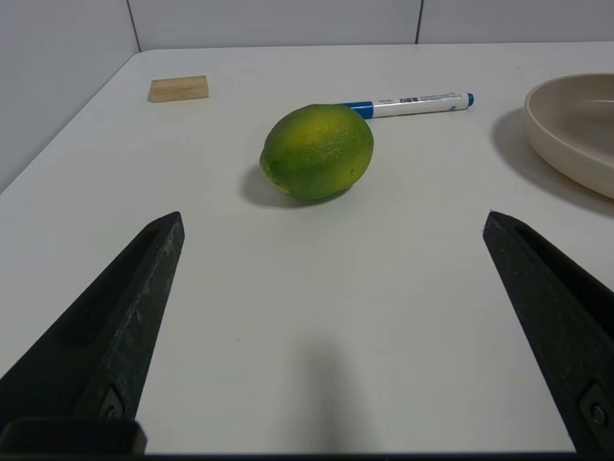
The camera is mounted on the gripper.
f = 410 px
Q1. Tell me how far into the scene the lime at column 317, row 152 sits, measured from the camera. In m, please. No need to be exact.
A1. around 0.29 m

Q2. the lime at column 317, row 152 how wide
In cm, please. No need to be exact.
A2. around 8 cm

